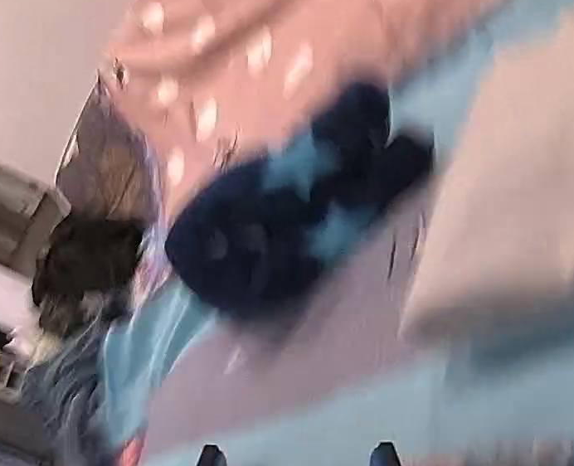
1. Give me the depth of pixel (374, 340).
That's 24.8 centimetres.
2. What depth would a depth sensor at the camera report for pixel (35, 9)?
Somewhere near 125.7 centimetres.
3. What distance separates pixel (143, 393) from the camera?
Pixel (143, 393) sits about 96.7 centimetres away.
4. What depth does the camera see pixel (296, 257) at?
34.4 centimetres, roughly.
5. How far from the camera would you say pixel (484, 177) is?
19.8 centimetres from the camera.
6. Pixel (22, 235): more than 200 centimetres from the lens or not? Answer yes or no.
yes
